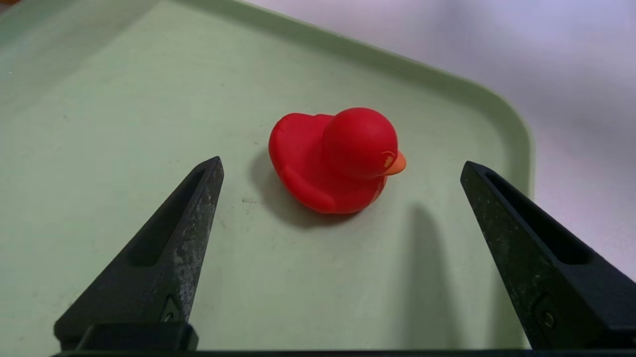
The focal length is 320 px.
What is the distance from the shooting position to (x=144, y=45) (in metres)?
0.177

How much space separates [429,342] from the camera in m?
0.115

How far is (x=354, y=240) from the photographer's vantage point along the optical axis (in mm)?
132

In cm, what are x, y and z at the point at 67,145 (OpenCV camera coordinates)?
(-11.0, -1.6, 14.0)

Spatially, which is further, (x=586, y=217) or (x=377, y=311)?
(x=586, y=217)

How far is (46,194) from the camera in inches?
5.02

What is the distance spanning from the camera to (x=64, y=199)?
12.7 centimetres

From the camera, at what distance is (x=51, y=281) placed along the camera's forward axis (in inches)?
4.38

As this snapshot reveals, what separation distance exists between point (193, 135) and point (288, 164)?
5.6cm

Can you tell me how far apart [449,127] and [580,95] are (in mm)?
103

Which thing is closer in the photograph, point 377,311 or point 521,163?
point 377,311

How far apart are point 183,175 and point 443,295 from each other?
0.387 ft

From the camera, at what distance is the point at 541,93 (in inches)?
7.75

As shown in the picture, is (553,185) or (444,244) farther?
(553,185)

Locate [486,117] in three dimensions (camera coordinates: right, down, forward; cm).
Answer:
(9.4, -3.5, 17.6)

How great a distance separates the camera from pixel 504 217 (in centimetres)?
9.5

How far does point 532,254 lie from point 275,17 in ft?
0.577
